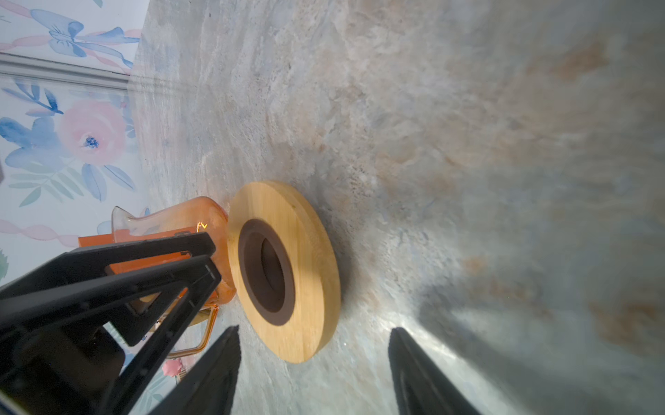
Along the viewing direction, how far away is the surface at x=285, y=118? Answer in mm. No need to be exact. Just the number. 144
Along the viewing direction, how far away is the surface at x=215, y=172? Answer in mm. No need to be exact. Just the number. 237
Which sits closer to the camera, the surface at x=566, y=297 or the surface at x=258, y=137, in this frame? surface at x=566, y=297
What is the depth value of the surface at x=534, y=306? Answer in mm. No need to be exact. Just the number. 71
Is the surface at x=156, y=246 or the surface at x=562, y=374 the nearer one? surface at x=562, y=374
